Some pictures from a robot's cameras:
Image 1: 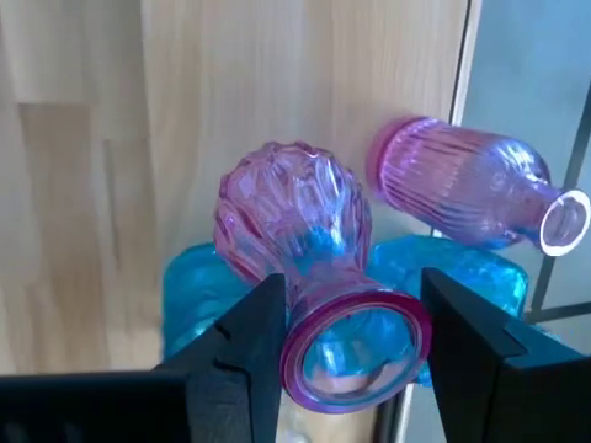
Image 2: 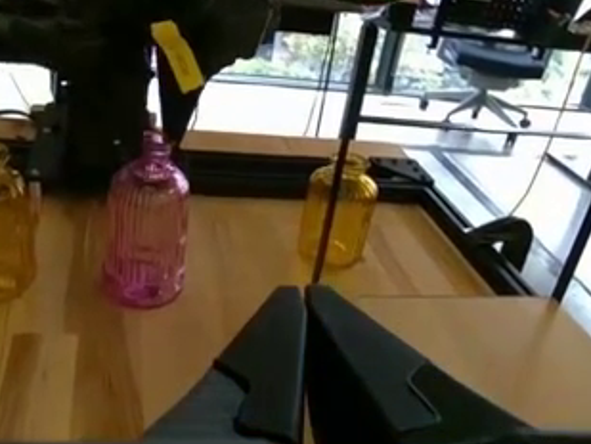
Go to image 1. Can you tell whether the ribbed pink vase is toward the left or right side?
right
